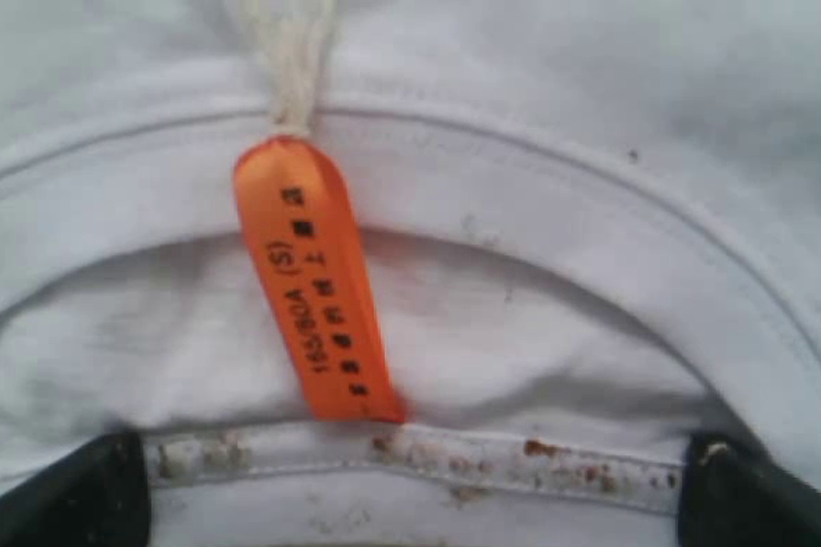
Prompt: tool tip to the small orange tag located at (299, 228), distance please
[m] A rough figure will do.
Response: Distance is 0.06 m.

